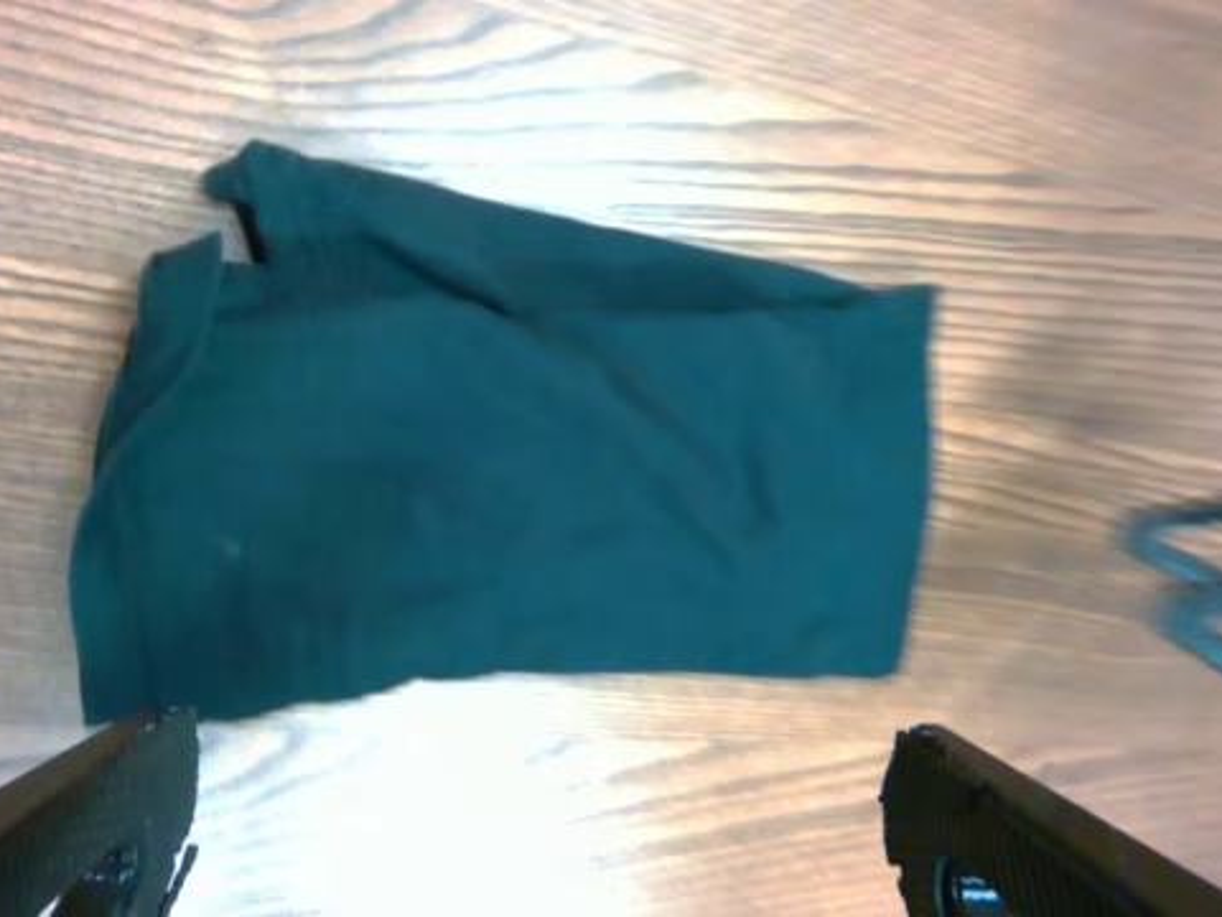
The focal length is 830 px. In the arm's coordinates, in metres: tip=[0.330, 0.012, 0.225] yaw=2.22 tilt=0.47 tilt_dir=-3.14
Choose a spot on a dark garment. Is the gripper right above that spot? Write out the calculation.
Dark garment: pixel (512, 441)
Going straight down, the gripper lands at: (367, 502)
Gap right in the image: about 0.056 m
Gap up in the image: about 0.022 m
Image right, in the arm's axes = (cos(yaw), sin(yaw)) = (cos(2.22), sin(2.22)) = (-0.605, 0.797)
Image up, in the arm's axes = (-sin(yaw), cos(yaw)) = (-0.797, -0.605)
Move = gap right * image right + gap up * image up = 0.056 * (-0.605, 0.797) + 0.022 * (-0.797, -0.605) = (-0.051, 0.031) m
New position = tip + move = (0.330, 0.012) + (-0.051, 0.031) = (0.279, 0.043) m
Distance to move = sqrt((-0.051)^2 + 0.031^2) = 0.060 m
Lined up (within 0.02 m)? 0.060 >= 0.02, so no
